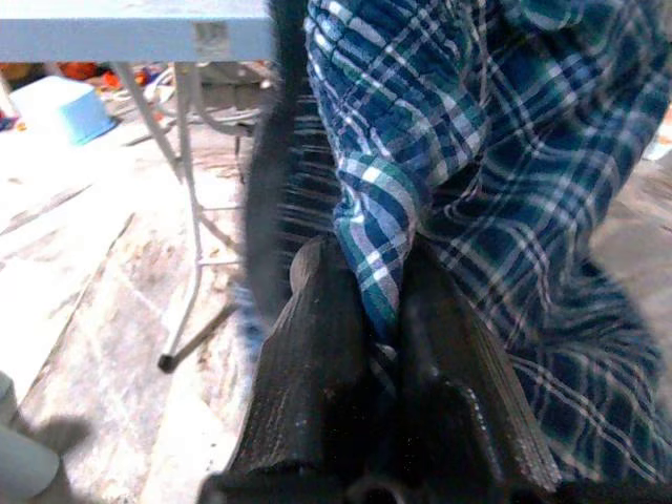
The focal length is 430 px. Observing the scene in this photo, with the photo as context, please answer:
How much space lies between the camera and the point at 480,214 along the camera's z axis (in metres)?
0.109

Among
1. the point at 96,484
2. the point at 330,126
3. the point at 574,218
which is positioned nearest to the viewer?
the point at 330,126

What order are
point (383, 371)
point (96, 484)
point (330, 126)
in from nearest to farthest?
point (383, 371), point (330, 126), point (96, 484)

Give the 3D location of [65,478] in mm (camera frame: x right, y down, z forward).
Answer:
(-485, 418, 772)

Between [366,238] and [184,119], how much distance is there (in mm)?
896

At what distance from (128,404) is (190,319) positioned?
0.224 metres

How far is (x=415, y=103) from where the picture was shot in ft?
0.265

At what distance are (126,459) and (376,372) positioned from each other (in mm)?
906

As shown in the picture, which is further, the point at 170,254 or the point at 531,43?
the point at 170,254

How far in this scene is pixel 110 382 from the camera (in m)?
0.896

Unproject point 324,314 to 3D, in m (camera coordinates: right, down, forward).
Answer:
(-0.001, 0.010, 0.061)

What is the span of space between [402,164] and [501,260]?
4.5cm

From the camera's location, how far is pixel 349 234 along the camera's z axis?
0.071 m

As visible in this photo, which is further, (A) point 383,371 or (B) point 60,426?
(B) point 60,426

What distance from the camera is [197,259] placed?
95.8 cm

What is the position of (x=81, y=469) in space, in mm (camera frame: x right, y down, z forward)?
(-461, 408, 779)

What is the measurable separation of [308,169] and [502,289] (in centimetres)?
5.7

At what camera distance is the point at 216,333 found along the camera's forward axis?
98.4cm

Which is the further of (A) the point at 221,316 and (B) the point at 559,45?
(A) the point at 221,316

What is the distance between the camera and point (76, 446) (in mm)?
806

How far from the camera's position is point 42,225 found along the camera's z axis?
4.182 feet

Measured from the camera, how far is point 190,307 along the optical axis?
0.955 meters

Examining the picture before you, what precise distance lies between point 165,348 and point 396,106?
951 mm
